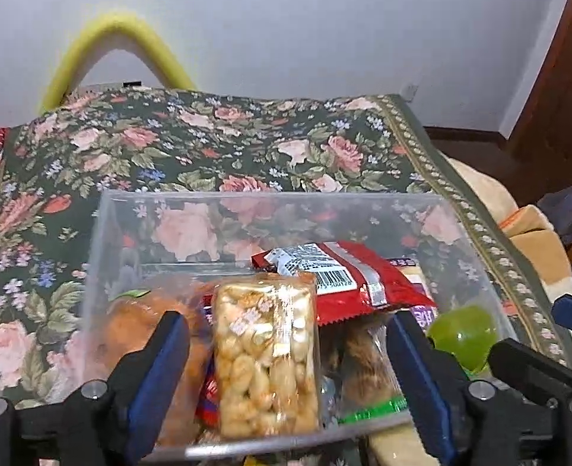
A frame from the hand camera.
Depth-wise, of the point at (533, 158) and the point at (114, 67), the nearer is the point at (114, 67).
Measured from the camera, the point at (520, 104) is 172.4 centimetres away.
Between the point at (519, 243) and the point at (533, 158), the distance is 183.9 centimetres.
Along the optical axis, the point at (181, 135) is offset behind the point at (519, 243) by 8.2 centimetres.
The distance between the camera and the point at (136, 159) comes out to 34.0 centimetres.
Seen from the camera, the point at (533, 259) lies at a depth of 33.6 centimetres.
